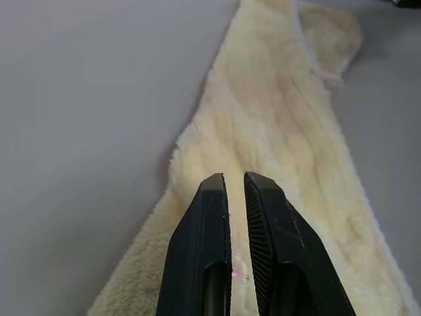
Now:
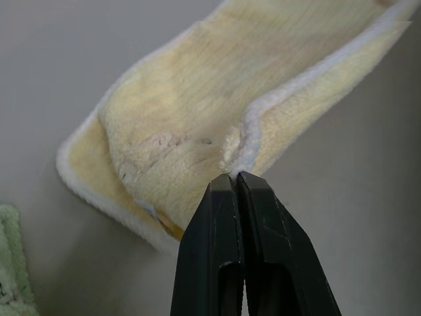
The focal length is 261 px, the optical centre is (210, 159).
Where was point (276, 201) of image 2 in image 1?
on the gripper
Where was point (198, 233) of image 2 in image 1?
on the gripper
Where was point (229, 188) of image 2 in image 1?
on the gripper
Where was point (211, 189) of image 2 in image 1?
on the gripper
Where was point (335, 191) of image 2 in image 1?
out of view
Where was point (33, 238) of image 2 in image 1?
out of view
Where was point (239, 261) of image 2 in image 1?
on the gripper
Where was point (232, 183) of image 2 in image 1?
on the gripper
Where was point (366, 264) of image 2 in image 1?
out of view
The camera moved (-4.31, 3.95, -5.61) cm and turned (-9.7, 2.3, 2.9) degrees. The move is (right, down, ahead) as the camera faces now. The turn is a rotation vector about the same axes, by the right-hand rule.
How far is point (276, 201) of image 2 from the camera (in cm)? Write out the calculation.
In image 1: it moves with the camera, so can't triangulate
Depth ≈ 7.3 cm
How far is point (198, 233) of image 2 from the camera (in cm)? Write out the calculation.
In image 1: it moves with the camera, so can't triangulate
Depth ≈ 6.5 cm
